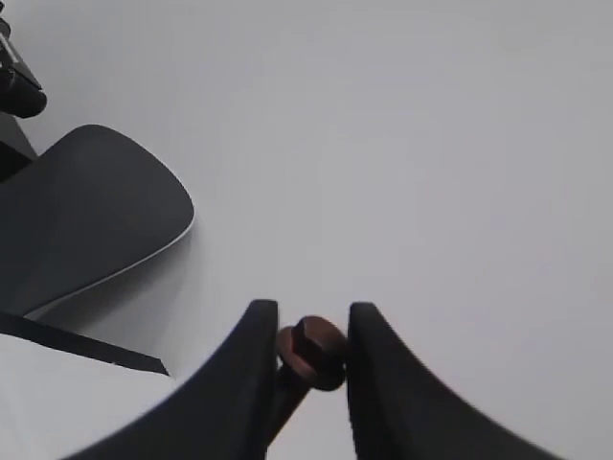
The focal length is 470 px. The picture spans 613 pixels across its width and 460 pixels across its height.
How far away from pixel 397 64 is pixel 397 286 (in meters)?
0.446

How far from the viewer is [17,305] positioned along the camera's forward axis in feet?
2.889

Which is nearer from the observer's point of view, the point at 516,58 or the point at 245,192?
the point at 516,58

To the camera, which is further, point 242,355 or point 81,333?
point 81,333

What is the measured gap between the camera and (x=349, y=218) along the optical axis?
0.884m

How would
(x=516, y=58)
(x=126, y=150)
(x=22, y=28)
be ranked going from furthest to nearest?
(x=22, y=28) > (x=126, y=150) > (x=516, y=58)

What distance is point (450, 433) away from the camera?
0.065 metres

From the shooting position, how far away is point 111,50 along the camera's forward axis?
1.322m

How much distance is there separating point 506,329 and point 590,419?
154mm

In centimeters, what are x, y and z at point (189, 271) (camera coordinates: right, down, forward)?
(-24.4, 12.9, 97.8)

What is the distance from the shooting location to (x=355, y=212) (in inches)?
34.76

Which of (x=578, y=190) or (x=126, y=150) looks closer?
(x=578, y=190)

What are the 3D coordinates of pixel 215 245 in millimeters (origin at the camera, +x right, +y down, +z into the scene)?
(-191, 75, 978)

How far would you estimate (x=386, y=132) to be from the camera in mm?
911

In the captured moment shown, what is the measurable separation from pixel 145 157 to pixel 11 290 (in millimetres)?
395

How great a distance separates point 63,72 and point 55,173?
1.481ft

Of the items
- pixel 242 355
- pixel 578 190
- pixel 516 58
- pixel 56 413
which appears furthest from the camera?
pixel 516 58

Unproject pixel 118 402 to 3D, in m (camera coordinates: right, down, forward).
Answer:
(-0.264, 0.269, 0.666)

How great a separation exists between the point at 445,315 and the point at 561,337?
0.164 metres

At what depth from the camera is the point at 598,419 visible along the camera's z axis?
0.651m

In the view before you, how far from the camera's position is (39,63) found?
1.440 meters

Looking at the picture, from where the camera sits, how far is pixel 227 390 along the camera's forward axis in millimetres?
76

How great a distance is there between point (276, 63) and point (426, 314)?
639 millimetres
